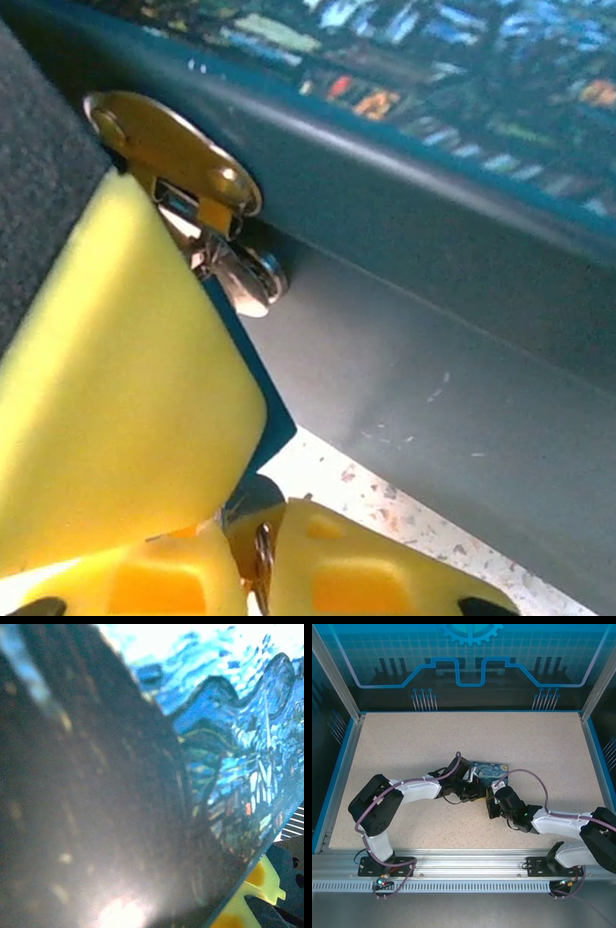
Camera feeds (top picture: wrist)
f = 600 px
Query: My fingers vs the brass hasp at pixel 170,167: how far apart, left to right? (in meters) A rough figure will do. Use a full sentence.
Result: The left-right offset of the brass hasp at pixel 170,167 with respect to the end effector is 0.01 m to the left.
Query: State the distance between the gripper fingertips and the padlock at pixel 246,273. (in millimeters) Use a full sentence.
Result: The separation between the fingertips and the padlock at pixel 246,273 measures 43 mm.
